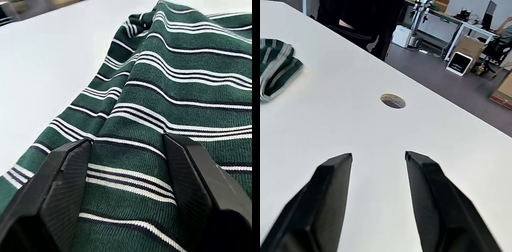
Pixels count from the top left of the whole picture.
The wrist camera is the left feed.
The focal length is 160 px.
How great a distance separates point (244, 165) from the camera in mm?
81

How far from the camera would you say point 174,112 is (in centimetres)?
11.2

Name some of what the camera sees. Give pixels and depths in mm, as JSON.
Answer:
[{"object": "striped cloth", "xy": [204, 79], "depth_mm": 124}]

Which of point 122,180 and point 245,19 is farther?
point 245,19

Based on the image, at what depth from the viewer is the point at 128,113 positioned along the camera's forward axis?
0.326 ft

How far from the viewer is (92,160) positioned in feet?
0.314

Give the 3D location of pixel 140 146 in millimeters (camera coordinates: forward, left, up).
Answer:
(90, -8, -12)

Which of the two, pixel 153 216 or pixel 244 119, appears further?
pixel 244 119

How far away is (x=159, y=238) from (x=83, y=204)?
4.0 centimetres

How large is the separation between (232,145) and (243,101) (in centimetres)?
3.8

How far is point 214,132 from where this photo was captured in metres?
0.100

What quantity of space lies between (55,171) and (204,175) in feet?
0.188

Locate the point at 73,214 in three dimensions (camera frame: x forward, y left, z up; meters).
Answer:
(0.068, 0.024, -0.040)

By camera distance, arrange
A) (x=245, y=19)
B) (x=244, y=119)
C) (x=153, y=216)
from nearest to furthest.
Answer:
(x=153, y=216)
(x=244, y=119)
(x=245, y=19)

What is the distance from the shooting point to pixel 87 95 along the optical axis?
0.462ft

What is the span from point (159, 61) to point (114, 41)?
0.261 ft

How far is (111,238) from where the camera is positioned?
0.220 ft

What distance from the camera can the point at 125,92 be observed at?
107mm
